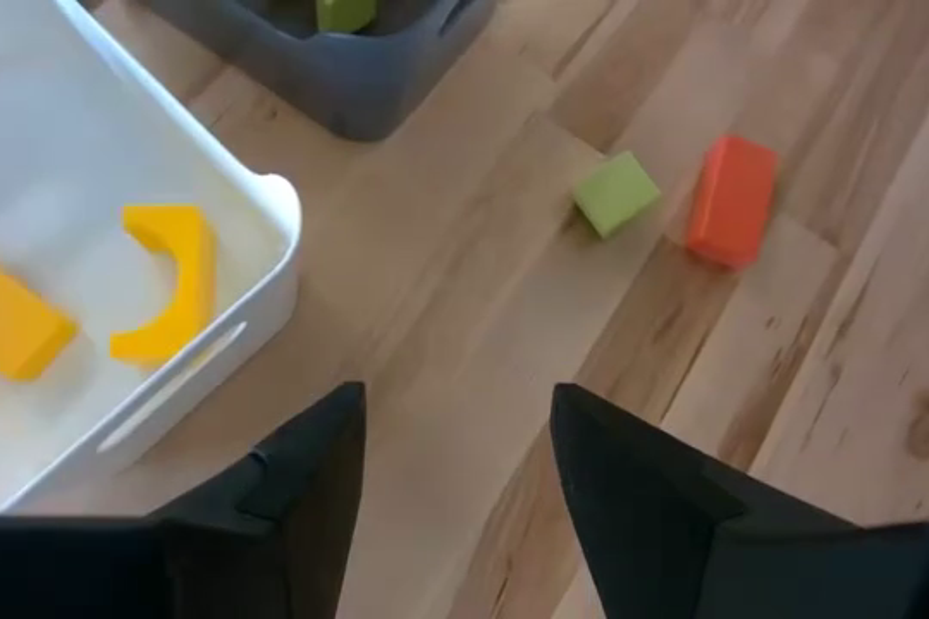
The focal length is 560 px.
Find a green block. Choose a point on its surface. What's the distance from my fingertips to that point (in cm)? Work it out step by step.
Where the fingertips would meet: at (468, 412), depth ≈ 11.0 cm
Green block: at (616, 191), depth ≈ 26.1 cm
Forward = object depth - fingertip depth = 26.1 - 11.0 = 15.1 cm
Right of the fingertips ≈ 8.3 cm
Down from the fingertips ≈ -7.7 cm
Distance = sqrt(forward^2 + right^2 + down^2) = sqrt(15.1^2 + 8.3^2 + (-7.7)^2) = 18.9 cm
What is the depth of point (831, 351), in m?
0.269
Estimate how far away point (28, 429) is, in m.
0.224
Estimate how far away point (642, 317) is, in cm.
26.4
